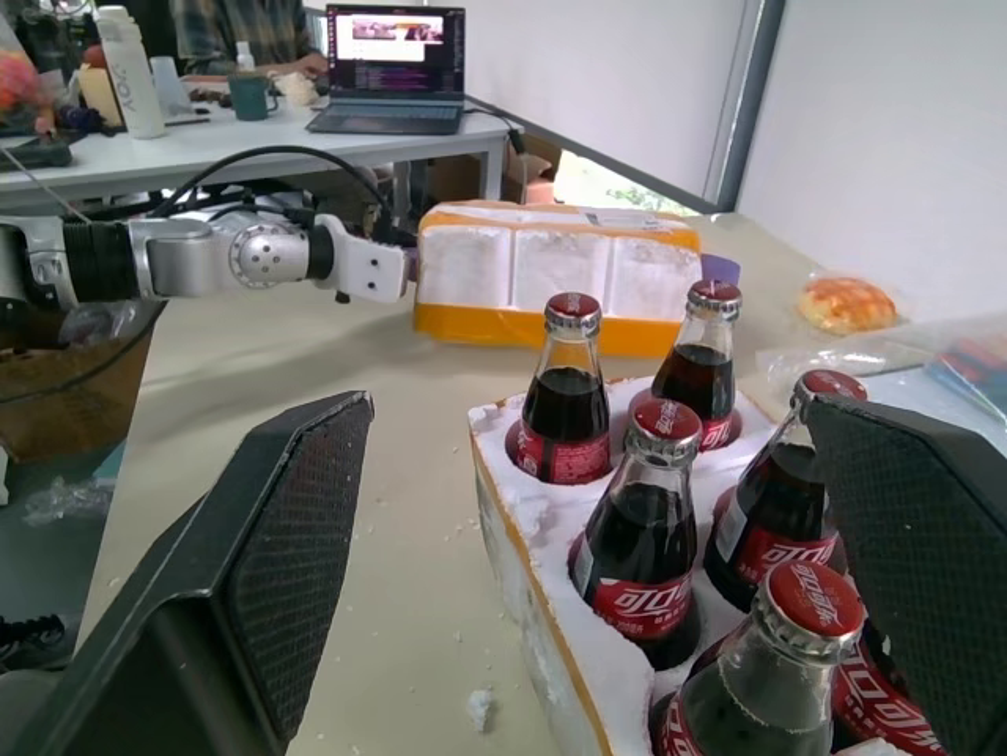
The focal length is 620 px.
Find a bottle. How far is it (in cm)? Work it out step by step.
Position in the image: (634, 552)
Edges: (583, 534), (696, 534)
Size in the image = 696 - 583 = 113 px
Actual size ≈ 4.7 cm
Distance from the camera = focal length · actual size / size in the image = 620 · 4.7 / 113 = 25.8 cm
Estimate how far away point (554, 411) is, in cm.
32.2
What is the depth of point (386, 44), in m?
1.48
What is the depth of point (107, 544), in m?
0.40
